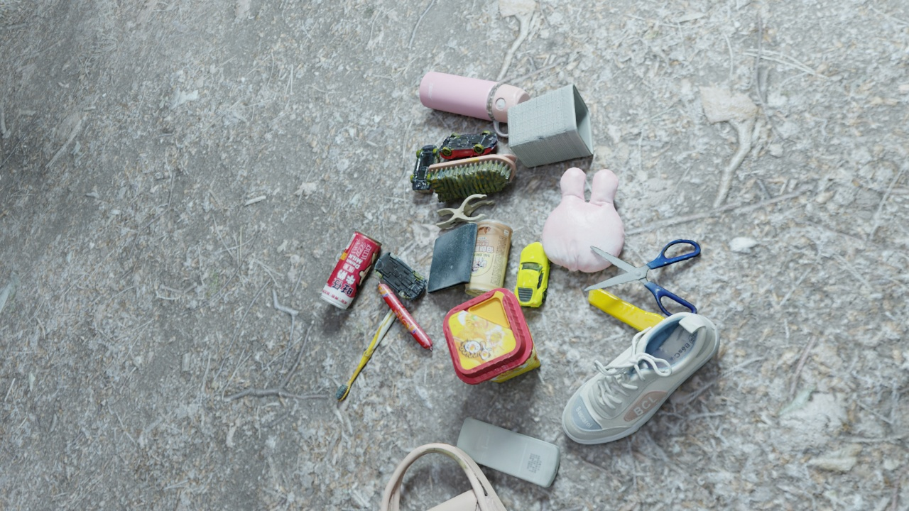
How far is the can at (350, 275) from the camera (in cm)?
112.4
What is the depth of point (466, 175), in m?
1.052
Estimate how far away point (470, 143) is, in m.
1.101
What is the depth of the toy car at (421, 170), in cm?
114.2
